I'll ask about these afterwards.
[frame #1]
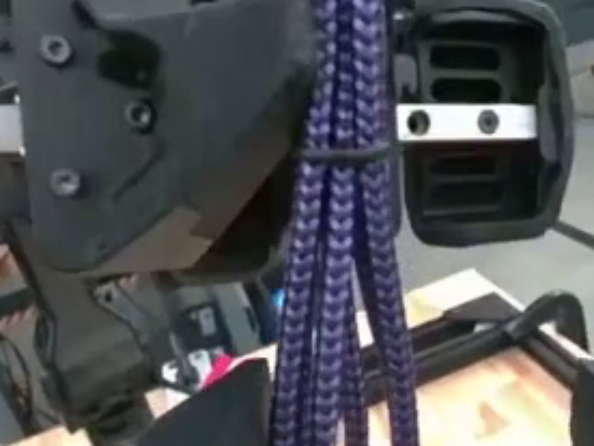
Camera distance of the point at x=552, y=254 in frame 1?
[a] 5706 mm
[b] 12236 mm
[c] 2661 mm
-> [c]
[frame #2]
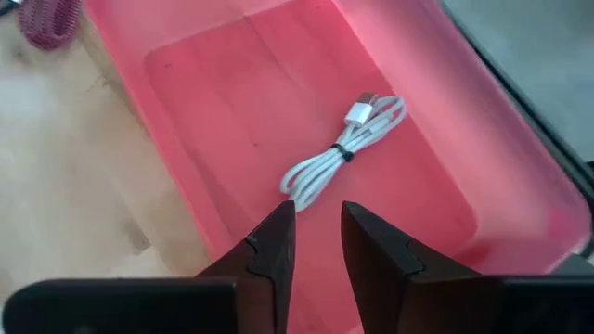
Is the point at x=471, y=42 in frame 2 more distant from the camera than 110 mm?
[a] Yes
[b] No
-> [a]
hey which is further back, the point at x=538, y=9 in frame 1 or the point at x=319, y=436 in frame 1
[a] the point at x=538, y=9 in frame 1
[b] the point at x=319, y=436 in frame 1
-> [a]
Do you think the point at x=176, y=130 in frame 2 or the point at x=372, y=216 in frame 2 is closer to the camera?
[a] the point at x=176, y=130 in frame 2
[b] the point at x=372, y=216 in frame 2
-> [b]
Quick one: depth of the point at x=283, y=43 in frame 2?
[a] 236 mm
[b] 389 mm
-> [a]
